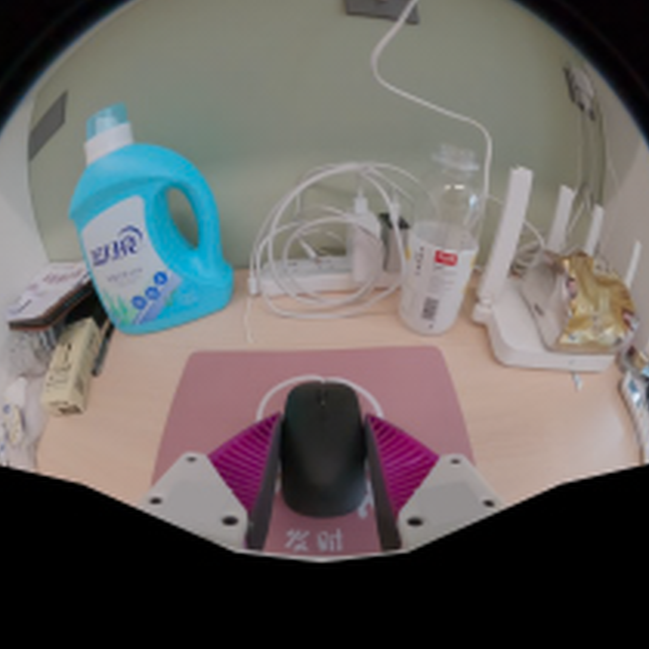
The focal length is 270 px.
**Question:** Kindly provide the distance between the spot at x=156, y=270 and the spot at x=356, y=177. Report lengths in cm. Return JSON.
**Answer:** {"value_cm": 25.3}

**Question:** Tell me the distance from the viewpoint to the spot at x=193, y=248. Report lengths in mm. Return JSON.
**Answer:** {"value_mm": 282}

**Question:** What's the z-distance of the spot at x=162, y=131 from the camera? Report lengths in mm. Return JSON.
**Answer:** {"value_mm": 229}

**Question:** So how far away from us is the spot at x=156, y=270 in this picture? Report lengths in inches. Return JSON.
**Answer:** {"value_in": 9.5}

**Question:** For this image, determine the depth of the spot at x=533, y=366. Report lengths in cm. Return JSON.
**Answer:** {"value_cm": 21.9}

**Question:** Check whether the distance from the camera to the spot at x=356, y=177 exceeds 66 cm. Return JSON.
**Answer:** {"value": false}

